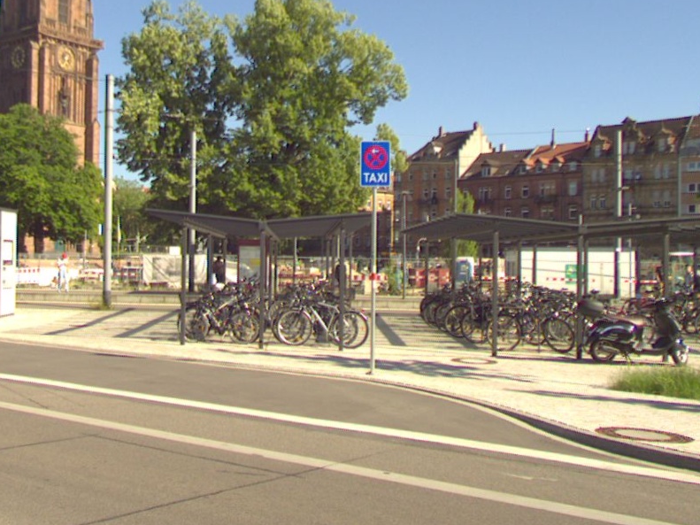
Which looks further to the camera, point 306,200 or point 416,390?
point 306,200

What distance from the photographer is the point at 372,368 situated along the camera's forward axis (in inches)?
547

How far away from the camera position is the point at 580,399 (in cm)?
1125

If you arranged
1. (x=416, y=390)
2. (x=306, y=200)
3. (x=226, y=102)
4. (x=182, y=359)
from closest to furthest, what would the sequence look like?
(x=416, y=390) < (x=182, y=359) < (x=306, y=200) < (x=226, y=102)

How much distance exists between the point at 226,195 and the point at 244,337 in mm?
42373

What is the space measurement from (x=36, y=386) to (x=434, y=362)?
719 centimetres

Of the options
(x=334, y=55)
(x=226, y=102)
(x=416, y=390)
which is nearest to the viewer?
(x=416, y=390)

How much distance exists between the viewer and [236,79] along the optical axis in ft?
213

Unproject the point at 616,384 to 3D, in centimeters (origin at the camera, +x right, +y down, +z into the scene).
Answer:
(360, 163, 1306)

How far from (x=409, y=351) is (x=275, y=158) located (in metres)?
48.0

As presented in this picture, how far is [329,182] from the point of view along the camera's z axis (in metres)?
58.0

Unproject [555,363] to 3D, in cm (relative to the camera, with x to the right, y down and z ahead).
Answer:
(352, 172, 1642)

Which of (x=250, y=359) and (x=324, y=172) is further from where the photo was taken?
(x=324, y=172)

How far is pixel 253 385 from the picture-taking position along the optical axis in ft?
37.1

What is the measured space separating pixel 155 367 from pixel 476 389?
4702 mm

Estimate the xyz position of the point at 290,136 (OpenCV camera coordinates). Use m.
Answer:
(-4.05, -8.18, 58.91)

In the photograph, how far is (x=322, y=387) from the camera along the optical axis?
11.3 m

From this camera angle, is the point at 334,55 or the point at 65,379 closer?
the point at 65,379

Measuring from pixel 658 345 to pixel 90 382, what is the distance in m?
13.3

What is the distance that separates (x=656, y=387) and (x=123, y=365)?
24.4ft

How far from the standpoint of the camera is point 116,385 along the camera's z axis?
1118cm

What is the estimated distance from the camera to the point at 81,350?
587 inches

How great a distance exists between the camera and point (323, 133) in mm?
58608
